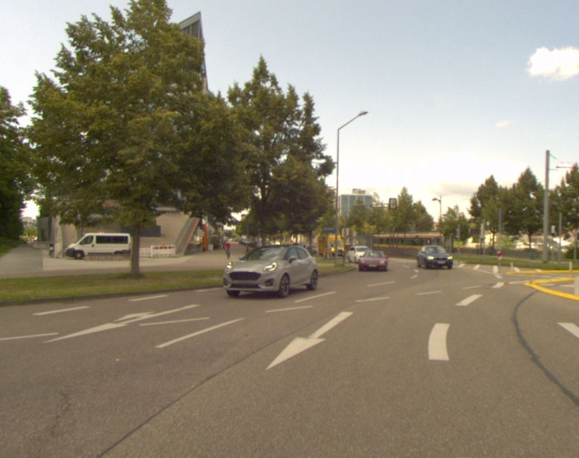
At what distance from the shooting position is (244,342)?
8018 millimetres

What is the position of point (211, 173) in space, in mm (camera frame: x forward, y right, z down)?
(20612, -3307, -2335)

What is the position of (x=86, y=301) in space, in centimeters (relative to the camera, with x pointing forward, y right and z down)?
(1349, -569, 205)

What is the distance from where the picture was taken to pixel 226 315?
1099 cm

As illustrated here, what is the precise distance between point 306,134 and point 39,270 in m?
16.6

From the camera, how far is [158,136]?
19522 mm

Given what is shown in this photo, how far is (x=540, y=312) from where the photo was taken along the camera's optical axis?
1110 centimetres

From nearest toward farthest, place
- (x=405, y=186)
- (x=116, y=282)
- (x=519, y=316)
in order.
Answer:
(x=519, y=316) → (x=116, y=282) → (x=405, y=186)

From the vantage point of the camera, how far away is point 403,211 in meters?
57.8

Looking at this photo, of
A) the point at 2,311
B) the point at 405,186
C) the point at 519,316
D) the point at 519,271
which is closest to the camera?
the point at 519,316

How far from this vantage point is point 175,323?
9971 mm

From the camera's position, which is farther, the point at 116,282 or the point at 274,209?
the point at 274,209

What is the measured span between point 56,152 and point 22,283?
17.7 ft

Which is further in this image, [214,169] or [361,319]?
[214,169]

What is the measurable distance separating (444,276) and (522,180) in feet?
175

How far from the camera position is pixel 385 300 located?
13.8 m

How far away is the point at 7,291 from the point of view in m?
16.5

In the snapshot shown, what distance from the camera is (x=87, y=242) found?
128 ft

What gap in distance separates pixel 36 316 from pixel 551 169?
115 ft

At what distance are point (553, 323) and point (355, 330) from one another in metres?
4.32

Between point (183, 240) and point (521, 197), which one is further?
point (521, 197)

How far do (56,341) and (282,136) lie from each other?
20.5m

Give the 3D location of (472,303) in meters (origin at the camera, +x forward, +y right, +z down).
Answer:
(12.63, 4.98, 2.04)
